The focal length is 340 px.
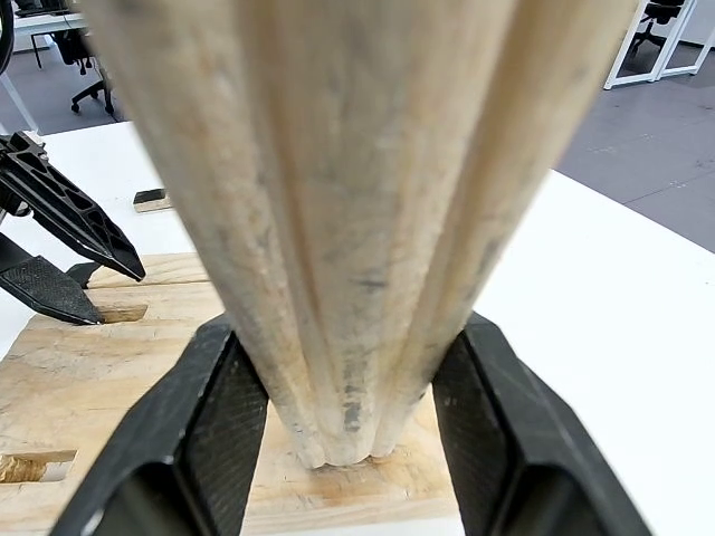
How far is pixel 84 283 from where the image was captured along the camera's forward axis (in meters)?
0.204

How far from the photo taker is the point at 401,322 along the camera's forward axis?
0.200 ft

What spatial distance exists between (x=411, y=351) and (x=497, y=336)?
0.017 m

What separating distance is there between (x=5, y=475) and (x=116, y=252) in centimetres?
10.6

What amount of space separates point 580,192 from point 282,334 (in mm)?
299

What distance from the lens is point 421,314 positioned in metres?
0.061

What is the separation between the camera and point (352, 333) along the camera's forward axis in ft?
0.197

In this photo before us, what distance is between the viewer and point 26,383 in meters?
0.163

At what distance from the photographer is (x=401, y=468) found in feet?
0.399

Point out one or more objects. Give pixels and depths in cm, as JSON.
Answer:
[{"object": "leg", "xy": [336, 225], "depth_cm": 4.7}]

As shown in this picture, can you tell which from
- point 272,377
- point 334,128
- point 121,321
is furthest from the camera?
point 121,321

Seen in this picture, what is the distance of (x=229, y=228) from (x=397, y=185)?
2.4cm

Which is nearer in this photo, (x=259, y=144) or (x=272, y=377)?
(x=259, y=144)

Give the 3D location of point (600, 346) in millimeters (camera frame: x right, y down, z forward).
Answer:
(130, 30, 179)

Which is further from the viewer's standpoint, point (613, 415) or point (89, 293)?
point (89, 293)

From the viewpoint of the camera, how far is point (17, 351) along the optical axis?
178 millimetres

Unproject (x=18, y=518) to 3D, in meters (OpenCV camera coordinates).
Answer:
(-0.120, 0.082, 0.117)

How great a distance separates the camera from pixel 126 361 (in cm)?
17.0
